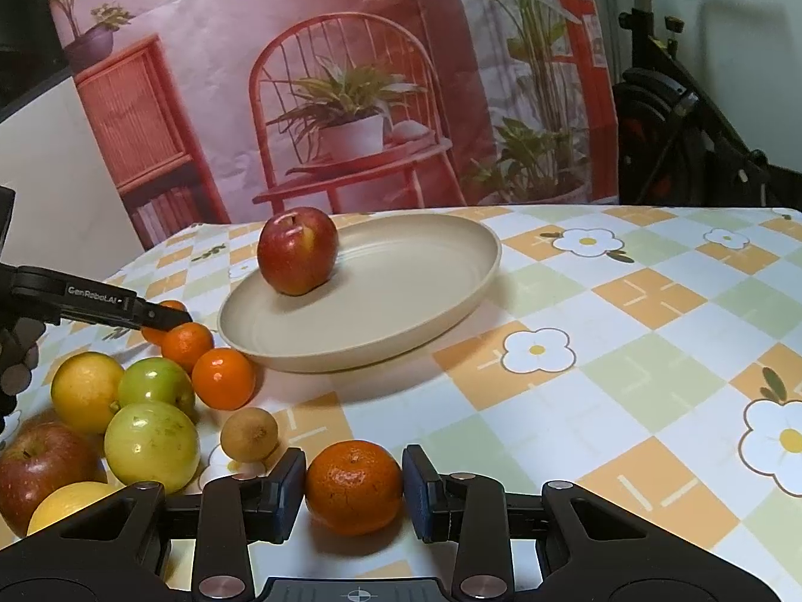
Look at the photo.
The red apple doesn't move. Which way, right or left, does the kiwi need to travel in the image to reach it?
Left.
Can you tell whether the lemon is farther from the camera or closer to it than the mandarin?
Farther.
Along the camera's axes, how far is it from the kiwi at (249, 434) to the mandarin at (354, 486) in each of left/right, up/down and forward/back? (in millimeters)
Right by 47 mm; down by 2 mm; back by 69 mm.
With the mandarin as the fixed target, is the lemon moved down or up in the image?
Down.
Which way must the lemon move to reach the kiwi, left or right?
Right.
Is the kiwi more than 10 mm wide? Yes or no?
Yes.
